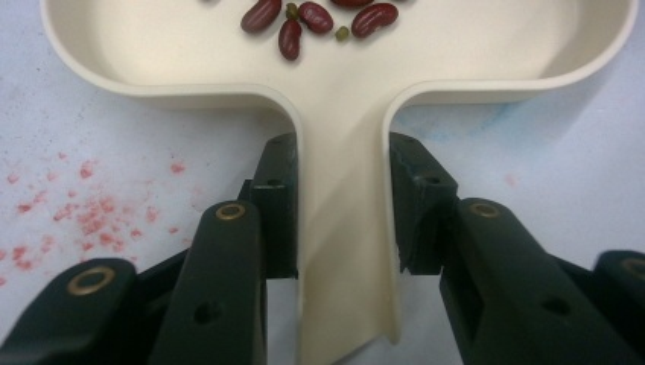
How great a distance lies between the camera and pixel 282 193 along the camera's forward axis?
0.063 metres

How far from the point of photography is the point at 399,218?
0.254ft

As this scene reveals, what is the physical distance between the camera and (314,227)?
9.5 centimetres

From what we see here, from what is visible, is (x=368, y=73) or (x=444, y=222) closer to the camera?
(x=444, y=222)

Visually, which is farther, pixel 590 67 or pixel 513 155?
pixel 513 155

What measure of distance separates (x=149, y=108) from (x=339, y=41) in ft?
0.227

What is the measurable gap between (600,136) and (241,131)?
120 mm

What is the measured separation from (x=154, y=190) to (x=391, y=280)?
0.082 m

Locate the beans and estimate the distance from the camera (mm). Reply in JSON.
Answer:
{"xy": [305, 19], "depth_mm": 102}

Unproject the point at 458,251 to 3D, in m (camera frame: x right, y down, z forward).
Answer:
(0.026, 0.013, 0.062)

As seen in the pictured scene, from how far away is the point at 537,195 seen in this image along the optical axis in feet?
0.350

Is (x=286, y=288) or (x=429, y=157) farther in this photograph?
(x=286, y=288)

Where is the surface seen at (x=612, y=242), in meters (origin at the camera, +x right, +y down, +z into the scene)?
(0.093, 0.019, 0.105)

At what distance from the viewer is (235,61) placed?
0.339ft

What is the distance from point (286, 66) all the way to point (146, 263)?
0.079 m

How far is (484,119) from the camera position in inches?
4.32

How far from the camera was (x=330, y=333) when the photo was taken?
0.092 meters

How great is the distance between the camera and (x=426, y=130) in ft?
0.357
